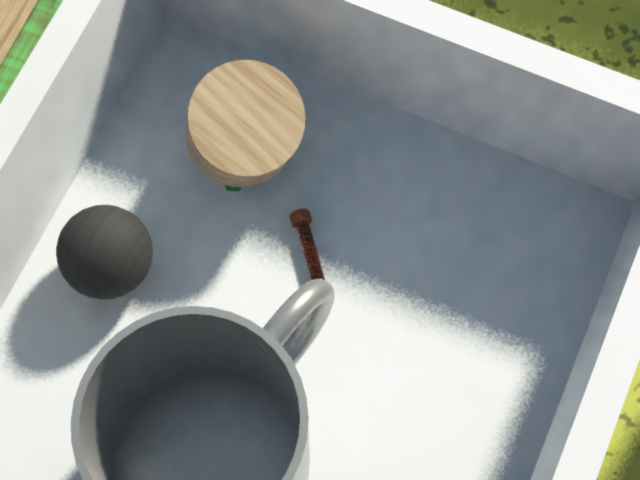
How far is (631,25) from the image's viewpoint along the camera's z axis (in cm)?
56.0

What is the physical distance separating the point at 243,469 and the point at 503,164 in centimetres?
17.8

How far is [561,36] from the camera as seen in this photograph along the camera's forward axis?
0.558 metres

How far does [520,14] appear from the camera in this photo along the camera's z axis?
562 mm

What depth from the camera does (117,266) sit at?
1.565 ft

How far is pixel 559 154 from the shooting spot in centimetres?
51.5

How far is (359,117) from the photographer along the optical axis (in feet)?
1.768

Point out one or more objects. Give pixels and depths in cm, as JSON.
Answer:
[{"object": "cylinder", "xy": [244, 123], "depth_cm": 48.2}, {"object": "ball", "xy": [104, 252], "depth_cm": 47.5}]

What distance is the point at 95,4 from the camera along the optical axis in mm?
476

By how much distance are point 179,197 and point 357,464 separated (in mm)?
141

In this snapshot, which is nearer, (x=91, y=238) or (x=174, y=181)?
(x=91, y=238)

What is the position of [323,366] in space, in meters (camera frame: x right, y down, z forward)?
(0.001, 0.053, 0.497)

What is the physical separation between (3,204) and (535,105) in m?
0.219

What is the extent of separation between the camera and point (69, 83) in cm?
48.0

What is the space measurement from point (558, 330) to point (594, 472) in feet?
0.336

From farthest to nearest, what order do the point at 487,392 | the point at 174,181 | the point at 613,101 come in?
the point at 174,181 → the point at 487,392 → the point at 613,101

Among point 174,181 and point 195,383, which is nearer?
point 195,383

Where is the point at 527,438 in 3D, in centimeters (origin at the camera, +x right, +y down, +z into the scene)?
(8.5, 8.2, 48.7)
